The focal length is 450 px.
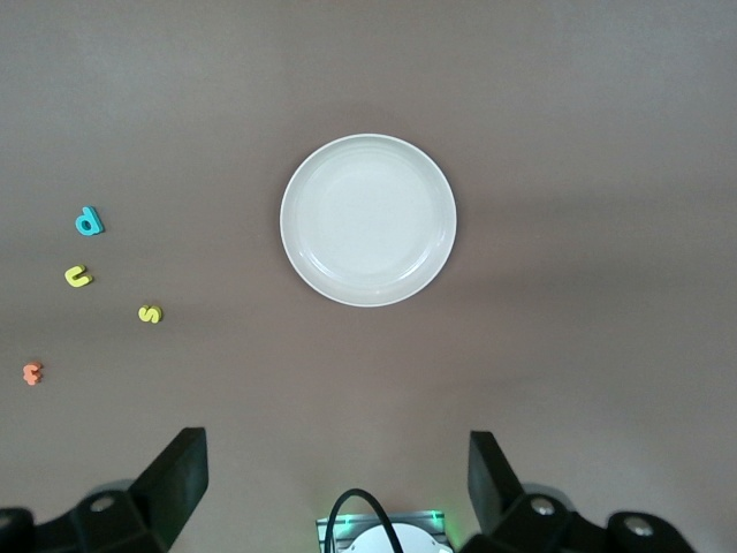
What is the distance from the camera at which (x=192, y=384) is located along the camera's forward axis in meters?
0.59

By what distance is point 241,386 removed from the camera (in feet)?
1.96

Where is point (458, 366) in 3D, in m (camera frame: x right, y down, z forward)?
(0.116, 0.118, 0.592)

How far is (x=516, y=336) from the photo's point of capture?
22.73 inches

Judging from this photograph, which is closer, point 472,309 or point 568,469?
point 472,309

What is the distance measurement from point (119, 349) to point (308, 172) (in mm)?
343

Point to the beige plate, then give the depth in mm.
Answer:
[369,219], 520 mm

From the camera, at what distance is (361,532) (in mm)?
689

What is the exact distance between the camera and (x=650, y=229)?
532mm

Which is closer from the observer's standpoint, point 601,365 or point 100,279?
point 100,279

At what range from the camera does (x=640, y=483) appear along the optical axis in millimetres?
666

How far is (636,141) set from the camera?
497 millimetres

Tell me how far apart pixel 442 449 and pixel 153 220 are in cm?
49.0

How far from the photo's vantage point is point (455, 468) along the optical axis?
0.65 meters

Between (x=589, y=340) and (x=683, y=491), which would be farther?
(x=683, y=491)

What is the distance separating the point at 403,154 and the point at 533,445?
45.1 centimetres

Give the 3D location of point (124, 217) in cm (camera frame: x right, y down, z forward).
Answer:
(-28.8, -7.1, 51.6)

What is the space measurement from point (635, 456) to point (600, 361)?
18.1 centimetres
